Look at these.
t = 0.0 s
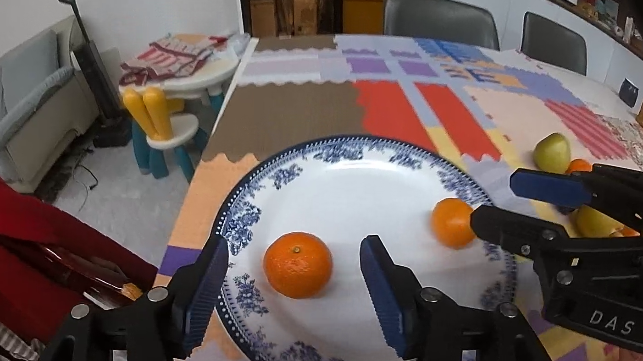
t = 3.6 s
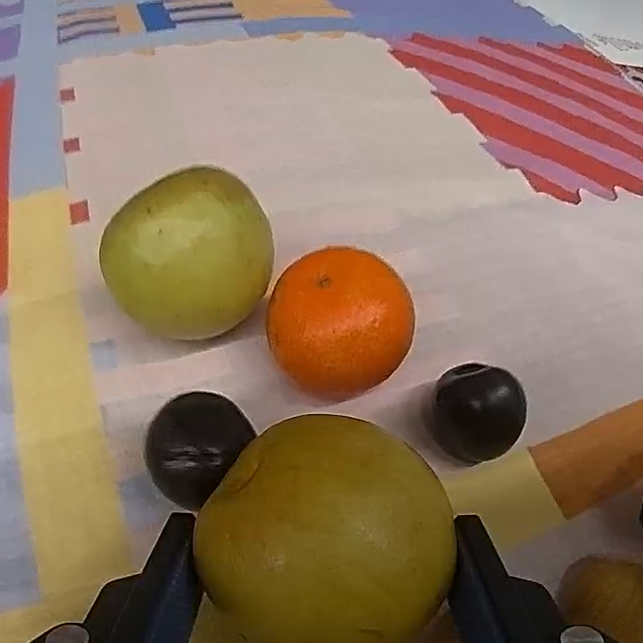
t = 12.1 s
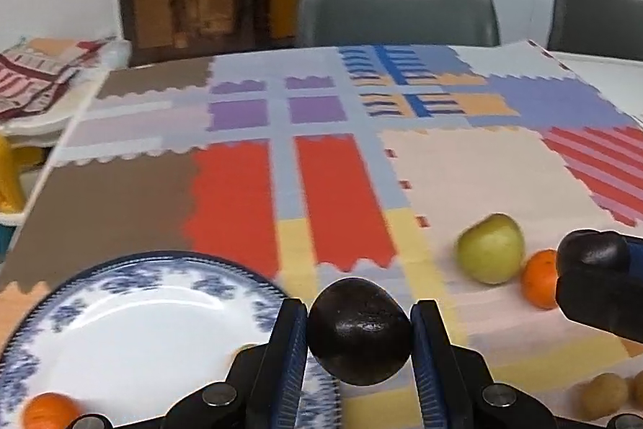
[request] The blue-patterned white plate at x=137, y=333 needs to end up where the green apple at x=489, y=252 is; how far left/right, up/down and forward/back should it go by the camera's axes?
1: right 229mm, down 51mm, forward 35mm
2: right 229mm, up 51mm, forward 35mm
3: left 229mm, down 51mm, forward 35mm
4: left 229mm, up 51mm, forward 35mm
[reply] 2: right 229mm, up 51mm, forward 35mm
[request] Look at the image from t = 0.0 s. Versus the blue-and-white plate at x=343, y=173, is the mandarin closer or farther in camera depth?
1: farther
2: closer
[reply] 2: closer
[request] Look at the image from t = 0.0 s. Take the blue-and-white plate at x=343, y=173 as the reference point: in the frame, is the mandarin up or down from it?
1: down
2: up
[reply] 1: down
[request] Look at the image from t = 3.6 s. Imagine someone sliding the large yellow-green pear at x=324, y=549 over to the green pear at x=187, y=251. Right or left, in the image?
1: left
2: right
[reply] 1: left
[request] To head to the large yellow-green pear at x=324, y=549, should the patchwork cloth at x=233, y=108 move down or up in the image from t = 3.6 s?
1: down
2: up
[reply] 1: down
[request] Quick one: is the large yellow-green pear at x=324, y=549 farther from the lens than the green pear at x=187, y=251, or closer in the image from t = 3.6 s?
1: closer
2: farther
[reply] 1: closer
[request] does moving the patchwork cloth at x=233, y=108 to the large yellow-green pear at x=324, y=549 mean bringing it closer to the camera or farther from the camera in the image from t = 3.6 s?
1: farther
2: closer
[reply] 2: closer
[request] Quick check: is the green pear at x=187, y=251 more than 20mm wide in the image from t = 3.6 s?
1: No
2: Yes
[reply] 2: Yes
